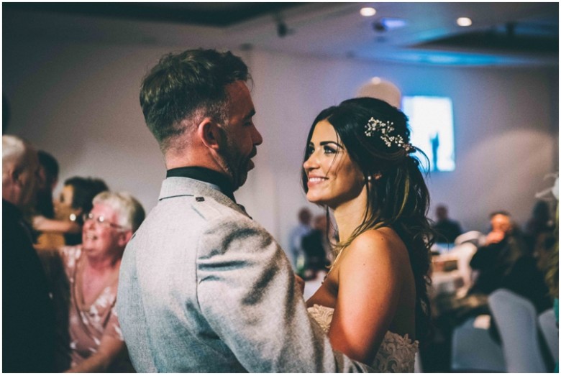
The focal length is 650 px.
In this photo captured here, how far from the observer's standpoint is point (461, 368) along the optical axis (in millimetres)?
5742

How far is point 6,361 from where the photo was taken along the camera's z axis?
2254 millimetres

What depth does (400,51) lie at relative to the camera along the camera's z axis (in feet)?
32.1

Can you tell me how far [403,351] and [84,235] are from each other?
165 cm

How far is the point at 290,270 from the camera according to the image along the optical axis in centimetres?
128

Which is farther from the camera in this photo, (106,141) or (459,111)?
(459,111)

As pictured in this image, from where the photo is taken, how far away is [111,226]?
2.80 meters

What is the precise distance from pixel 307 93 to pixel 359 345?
8625 mm

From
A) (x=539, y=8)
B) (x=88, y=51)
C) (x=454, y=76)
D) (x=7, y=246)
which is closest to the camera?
(x=7, y=246)

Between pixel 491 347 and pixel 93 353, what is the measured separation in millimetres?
4055

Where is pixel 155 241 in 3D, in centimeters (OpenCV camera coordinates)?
(-26, 11, 134)

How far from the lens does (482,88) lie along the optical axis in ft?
38.0

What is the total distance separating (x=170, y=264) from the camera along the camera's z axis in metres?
1.29

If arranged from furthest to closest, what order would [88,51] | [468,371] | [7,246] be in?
1. [88,51]
2. [468,371]
3. [7,246]

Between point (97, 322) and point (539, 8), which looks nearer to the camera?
point (97, 322)

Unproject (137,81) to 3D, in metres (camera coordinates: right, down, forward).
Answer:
(-1.95, -1.44, 8.82)

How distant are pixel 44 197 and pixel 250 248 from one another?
3.13 meters

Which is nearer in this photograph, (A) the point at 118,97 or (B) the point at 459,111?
(A) the point at 118,97

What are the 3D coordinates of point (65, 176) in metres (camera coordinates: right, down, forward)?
(-2.77, -0.14, 8.34)

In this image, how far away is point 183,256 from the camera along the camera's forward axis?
1.27 m

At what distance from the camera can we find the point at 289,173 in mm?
9695

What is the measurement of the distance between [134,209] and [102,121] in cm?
608

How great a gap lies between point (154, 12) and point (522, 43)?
19.9ft
